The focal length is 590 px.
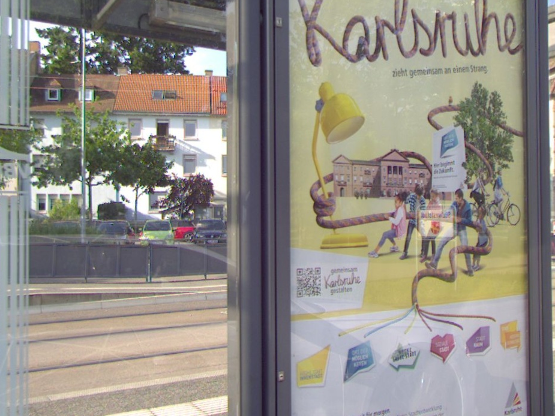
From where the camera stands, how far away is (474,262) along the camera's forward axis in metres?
2.25

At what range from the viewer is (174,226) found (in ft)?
5.37

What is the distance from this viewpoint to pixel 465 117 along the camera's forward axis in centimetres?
226

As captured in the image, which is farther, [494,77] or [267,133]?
[494,77]

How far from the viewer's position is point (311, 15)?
5.89 feet

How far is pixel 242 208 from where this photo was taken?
1608 millimetres

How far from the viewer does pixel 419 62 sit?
2.12m

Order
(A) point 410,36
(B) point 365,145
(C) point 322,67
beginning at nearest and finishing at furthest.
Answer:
(C) point 322,67 < (B) point 365,145 < (A) point 410,36

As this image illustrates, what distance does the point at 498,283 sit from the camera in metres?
12.9

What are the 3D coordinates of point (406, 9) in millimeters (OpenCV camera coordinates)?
(459, -679, 2103)

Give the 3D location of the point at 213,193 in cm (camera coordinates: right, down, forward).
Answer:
(-19, -4, 174)

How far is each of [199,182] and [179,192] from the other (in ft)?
0.23

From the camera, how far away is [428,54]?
2.16 meters

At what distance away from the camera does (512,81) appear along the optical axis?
2369 millimetres

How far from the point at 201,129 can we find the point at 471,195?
112 cm

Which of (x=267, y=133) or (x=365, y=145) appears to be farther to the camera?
(x=365, y=145)

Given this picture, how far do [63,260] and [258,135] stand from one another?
12111 millimetres

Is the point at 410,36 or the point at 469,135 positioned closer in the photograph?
the point at 410,36

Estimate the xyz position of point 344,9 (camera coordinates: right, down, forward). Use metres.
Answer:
(0.21, -0.61, 1.87)

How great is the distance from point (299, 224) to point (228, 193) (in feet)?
0.97

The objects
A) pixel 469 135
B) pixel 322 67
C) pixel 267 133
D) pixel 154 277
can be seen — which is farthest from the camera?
pixel 154 277

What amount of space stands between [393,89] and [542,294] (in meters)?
10.7

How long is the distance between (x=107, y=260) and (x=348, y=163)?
1225 cm
